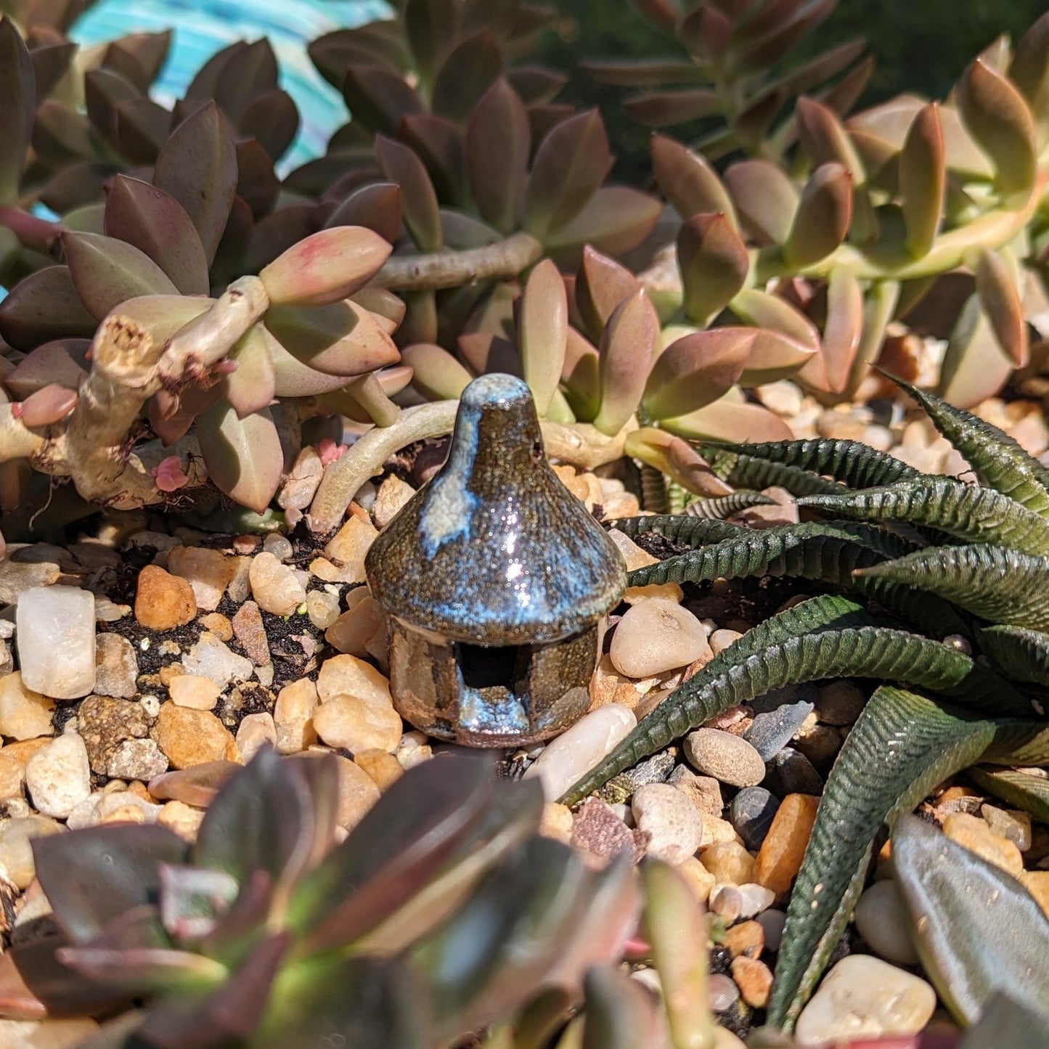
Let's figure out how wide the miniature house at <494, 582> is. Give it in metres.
Something like 0.034 metres.
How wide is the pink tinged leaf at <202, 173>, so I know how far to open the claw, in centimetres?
Roughly 1.2 centimetres.
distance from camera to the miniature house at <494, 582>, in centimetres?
Approximately 23.7 centimetres.
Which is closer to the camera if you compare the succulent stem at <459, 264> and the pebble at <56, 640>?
The pebble sits closer.
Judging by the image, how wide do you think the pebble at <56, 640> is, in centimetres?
Close to 1.1 centimetres.
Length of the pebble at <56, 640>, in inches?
I'd put the pebble at <56, 640> at 0.6 inches.
